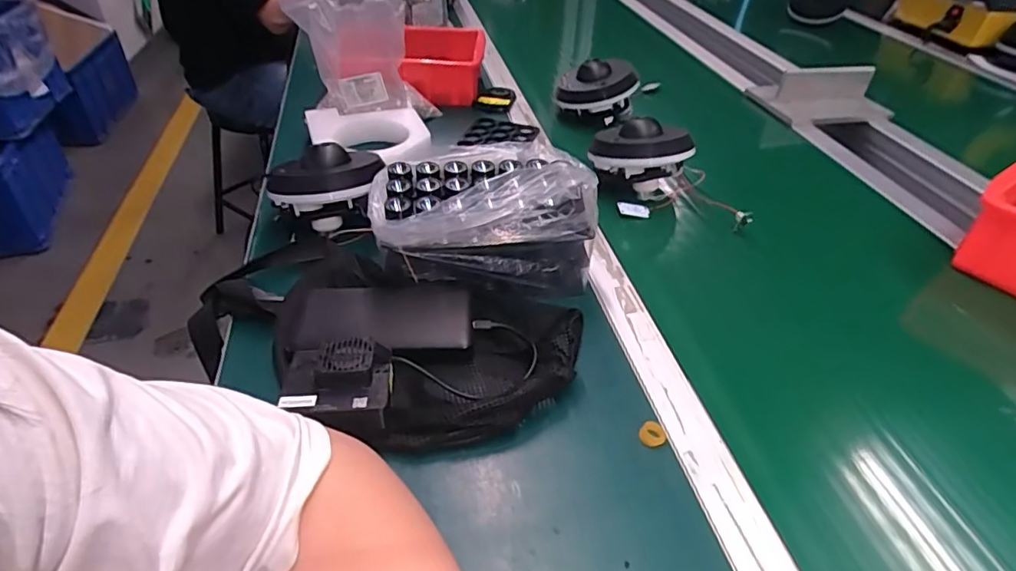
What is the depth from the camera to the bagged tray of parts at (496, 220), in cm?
55.1
